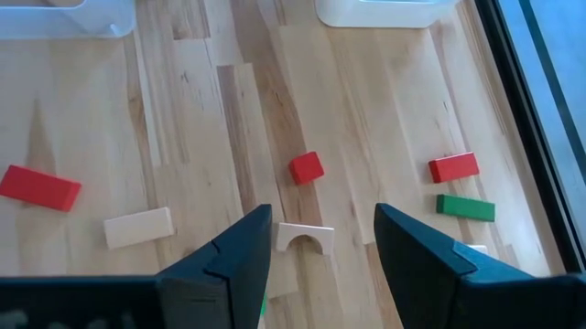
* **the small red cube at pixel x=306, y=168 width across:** 0.034 meters
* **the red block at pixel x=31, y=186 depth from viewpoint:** 0.289 meters
